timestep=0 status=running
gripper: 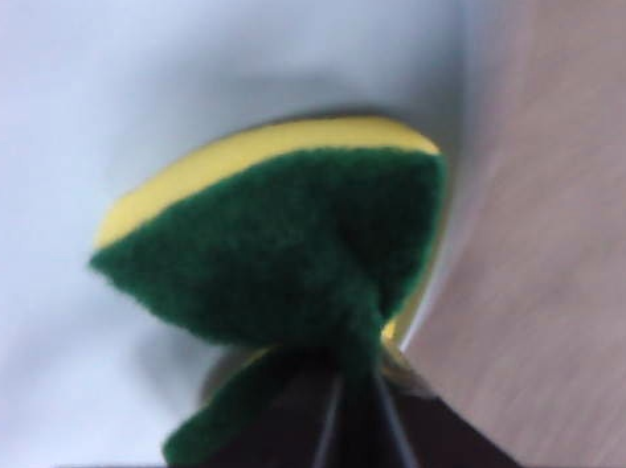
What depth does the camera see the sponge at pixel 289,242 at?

About 16.1cm

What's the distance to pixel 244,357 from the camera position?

About 21.8cm

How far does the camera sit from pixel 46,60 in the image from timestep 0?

About 20.1cm

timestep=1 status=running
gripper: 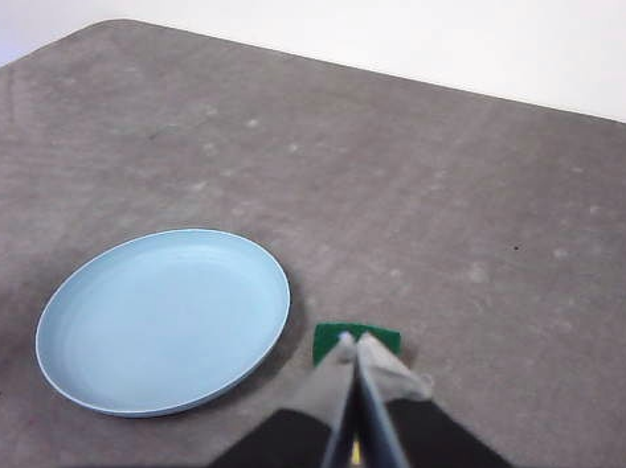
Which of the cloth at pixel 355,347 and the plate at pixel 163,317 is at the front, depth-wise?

The cloth

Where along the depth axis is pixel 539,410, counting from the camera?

About 43.0cm

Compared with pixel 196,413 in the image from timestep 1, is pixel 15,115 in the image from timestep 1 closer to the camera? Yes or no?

No

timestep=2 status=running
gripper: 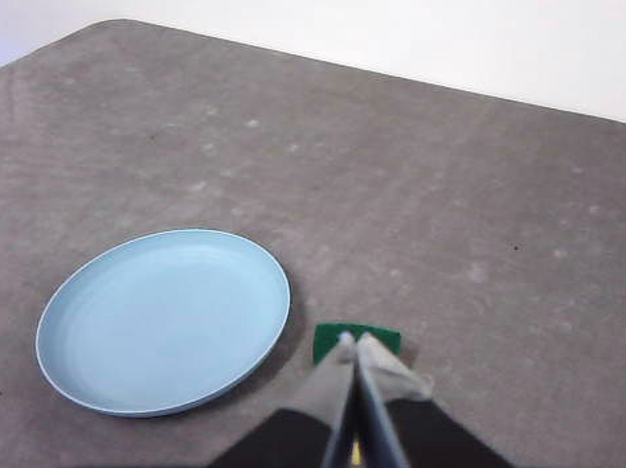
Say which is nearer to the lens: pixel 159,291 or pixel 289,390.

Pixel 289,390

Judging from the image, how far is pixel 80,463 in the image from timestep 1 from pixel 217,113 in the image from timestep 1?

About 48.1cm

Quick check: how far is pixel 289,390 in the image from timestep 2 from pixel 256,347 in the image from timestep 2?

About 4.7cm

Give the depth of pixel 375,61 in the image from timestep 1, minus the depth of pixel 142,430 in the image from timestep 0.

64.1cm

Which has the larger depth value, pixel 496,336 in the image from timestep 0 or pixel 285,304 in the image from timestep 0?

Pixel 496,336 in the image from timestep 0

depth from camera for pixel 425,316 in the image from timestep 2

About 50.7cm

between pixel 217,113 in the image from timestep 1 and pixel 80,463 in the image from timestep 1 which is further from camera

Pixel 217,113 in the image from timestep 1

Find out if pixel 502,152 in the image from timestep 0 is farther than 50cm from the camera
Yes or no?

No

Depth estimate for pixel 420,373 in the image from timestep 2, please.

About 46.3cm

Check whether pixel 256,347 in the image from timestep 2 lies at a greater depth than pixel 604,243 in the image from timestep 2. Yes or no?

No

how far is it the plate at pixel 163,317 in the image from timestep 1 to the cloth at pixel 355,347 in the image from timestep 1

About 41.9cm

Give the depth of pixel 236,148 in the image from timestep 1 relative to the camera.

About 72.1cm

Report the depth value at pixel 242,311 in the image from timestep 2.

About 51.7cm

